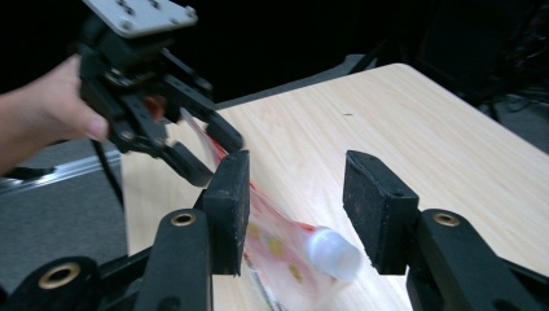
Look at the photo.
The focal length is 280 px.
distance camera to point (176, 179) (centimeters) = 40.4
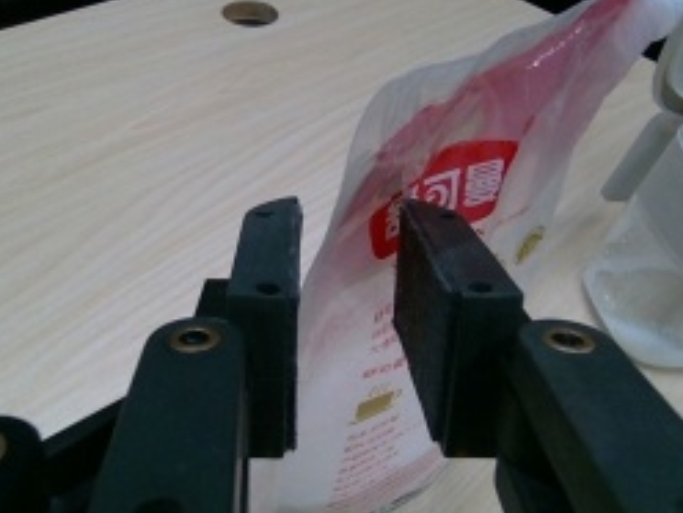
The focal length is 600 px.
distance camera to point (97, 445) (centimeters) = 6.9
